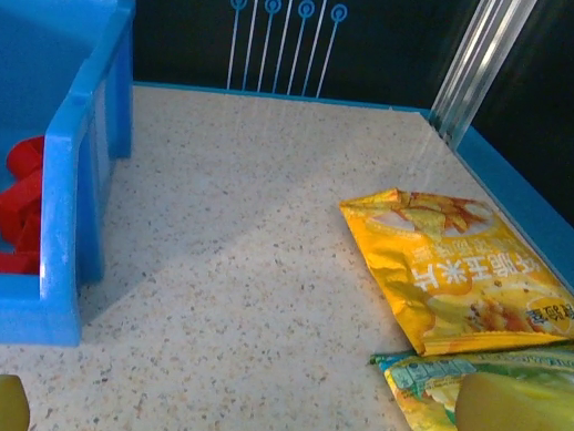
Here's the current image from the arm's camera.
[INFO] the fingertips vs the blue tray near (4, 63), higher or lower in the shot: lower
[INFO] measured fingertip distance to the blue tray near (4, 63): 0.315 metres
